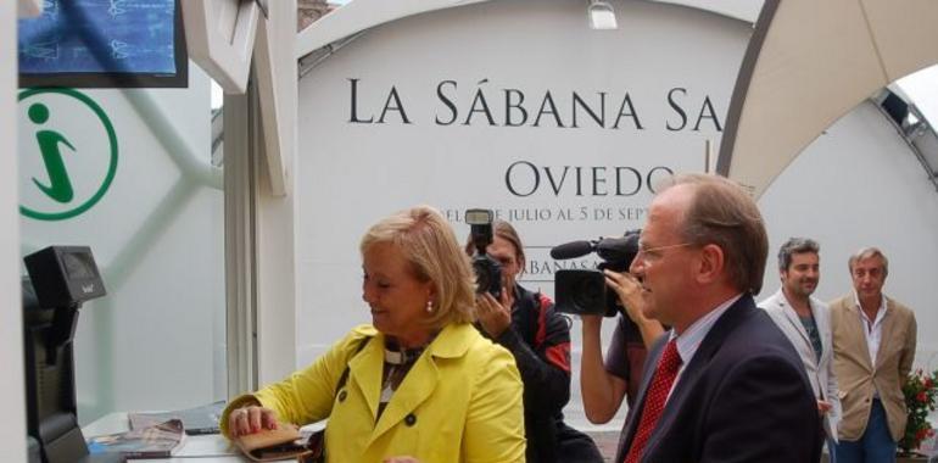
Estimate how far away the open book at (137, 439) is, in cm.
266.6
